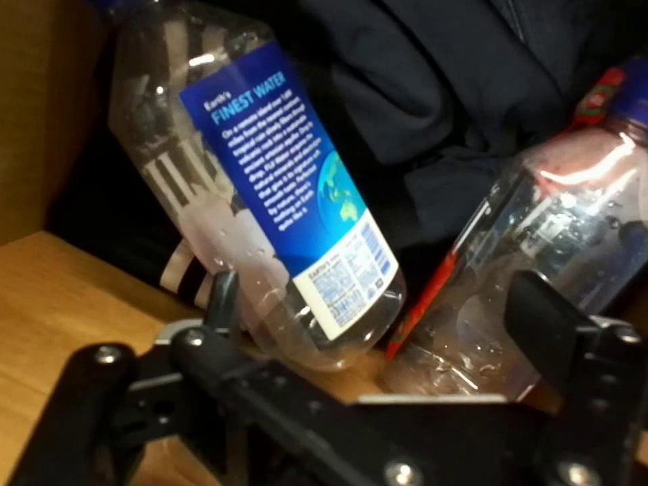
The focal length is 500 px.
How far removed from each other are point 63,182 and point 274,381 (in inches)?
7.81

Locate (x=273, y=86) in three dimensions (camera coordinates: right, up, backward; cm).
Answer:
(-1.9, 5.8, -18.2)

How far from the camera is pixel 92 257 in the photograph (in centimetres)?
23.9

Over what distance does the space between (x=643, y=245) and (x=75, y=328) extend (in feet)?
0.728

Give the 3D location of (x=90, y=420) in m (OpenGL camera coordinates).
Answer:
(-0.042, -0.032, -0.085)

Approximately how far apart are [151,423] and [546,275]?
168mm

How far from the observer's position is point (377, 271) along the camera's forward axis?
0.218m

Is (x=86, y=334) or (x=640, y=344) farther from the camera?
(x=86, y=334)

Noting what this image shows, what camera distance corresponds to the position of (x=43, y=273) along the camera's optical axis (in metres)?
0.201

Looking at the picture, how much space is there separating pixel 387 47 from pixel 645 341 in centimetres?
13.6

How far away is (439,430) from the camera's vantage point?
0.300 feet

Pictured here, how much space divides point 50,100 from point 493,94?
0.185 meters

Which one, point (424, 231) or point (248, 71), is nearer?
point (248, 71)

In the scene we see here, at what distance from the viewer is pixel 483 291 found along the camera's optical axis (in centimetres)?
22.5

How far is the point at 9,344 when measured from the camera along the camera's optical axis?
150mm

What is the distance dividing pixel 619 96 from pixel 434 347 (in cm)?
13.1

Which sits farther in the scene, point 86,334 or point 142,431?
point 86,334

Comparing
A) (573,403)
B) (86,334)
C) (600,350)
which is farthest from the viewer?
(86,334)

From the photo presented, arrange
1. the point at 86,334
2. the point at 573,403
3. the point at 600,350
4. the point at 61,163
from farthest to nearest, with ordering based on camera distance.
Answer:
the point at 61,163 → the point at 86,334 → the point at 600,350 → the point at 573,403

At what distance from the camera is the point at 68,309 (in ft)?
0.606

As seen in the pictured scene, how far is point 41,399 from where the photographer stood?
0.136m

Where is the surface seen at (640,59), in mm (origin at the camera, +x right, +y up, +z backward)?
(126, 74, -210)

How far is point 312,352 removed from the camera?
213mm
